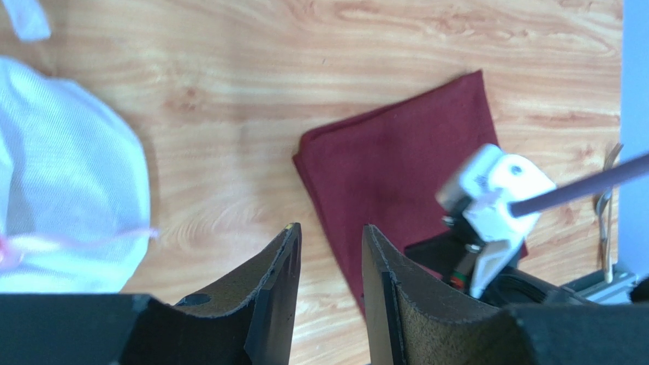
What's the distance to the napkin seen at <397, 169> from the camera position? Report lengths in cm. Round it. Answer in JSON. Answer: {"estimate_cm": 38}
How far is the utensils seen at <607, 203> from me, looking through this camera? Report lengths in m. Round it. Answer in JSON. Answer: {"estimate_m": 0.57}
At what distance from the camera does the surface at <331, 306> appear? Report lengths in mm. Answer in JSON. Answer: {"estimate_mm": 348}
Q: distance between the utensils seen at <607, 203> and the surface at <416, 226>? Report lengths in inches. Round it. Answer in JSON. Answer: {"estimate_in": 16}
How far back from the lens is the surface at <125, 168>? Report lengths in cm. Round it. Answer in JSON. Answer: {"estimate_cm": 22}
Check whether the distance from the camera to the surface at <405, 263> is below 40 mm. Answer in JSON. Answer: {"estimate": false}
